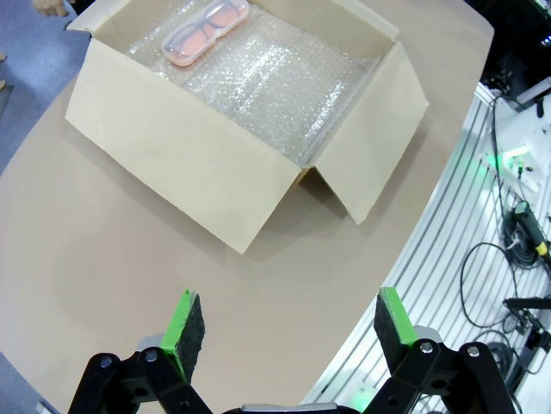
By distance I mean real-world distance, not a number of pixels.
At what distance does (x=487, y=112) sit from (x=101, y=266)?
0.950m

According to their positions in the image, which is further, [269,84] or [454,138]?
[454,138]

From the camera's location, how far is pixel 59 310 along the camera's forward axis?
359 mm

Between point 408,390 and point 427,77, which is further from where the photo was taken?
point 427,77

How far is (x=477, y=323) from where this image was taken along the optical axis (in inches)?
22.86

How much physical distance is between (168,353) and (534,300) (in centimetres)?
71.4

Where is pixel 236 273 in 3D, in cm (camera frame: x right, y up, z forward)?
(-5.1, -8.1, 40.1)

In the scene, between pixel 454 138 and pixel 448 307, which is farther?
pixel 448 307

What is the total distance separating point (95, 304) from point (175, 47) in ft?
1.288

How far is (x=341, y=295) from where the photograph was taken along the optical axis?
0.412m

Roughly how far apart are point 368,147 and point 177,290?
30.4 cm

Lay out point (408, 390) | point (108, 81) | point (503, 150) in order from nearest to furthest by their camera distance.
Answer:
point (408, 390) < point (108, 81) < point (503, 150)

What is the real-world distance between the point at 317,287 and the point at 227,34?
418mm

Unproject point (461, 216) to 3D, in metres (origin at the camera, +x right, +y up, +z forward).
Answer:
(0.420, -0.010, 0.620)

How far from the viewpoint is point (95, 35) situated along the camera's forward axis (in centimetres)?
34.9

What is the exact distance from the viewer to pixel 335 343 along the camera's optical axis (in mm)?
400

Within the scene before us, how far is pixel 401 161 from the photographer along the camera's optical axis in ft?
1.503

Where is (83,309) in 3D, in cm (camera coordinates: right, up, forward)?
(-26.7, -13.6, 36.5)

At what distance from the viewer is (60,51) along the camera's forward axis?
1.377m

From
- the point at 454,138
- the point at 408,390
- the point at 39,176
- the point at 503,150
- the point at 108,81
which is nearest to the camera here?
the point at 408,390

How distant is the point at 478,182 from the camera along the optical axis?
644mm

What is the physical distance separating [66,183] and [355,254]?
17.12 inches

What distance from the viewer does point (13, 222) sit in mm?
366
